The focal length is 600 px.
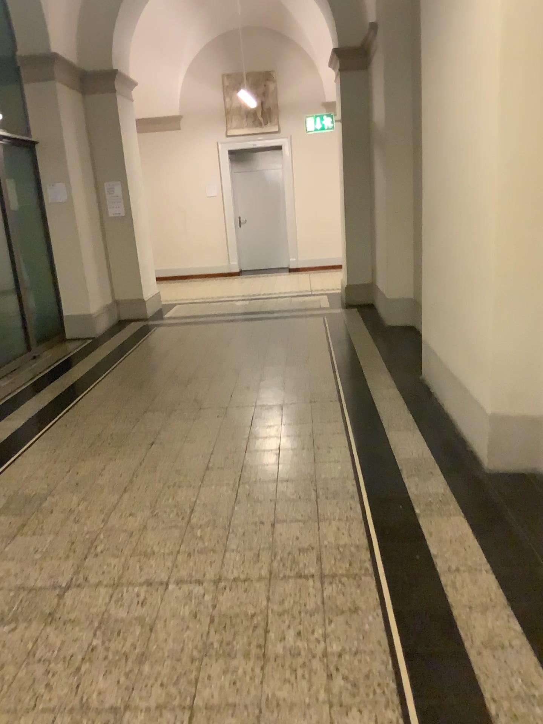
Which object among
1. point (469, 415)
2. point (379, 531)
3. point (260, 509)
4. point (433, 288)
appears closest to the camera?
point (379, 531)

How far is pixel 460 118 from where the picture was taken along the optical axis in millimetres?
3131

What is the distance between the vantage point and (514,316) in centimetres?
275

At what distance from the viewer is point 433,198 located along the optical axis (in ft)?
13.0

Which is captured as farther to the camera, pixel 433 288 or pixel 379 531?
pixel 433 288

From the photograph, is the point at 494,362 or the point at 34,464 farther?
the point at 34,464

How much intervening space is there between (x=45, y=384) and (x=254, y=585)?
3.31m

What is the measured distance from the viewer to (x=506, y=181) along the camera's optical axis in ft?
8.71

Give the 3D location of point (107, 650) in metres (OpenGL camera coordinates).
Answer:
(-0.55, -0.99, -2.01)

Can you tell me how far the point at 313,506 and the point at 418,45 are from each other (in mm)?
3284

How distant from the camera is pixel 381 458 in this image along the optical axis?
3.30m

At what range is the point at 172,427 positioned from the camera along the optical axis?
3998mm

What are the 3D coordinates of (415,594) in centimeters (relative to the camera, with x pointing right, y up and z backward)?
(53, -87, -218)

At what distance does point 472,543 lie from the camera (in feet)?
8.05

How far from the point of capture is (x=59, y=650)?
2.04 meters

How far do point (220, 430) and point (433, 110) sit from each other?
244 centimetres

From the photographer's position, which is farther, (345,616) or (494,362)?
(494,362)

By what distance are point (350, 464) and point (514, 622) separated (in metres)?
1.34

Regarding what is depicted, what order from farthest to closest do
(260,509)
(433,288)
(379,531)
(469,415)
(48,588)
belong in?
1. (433,288)
2. (469,415)
3. (260,509)
4. (379,531)
5. (48,588)

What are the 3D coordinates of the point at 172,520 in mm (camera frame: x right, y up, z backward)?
(-457, -778, -2809)

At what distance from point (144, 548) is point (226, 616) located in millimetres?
616

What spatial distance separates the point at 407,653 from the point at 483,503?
1.04 metres

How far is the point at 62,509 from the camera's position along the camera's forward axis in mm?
2998
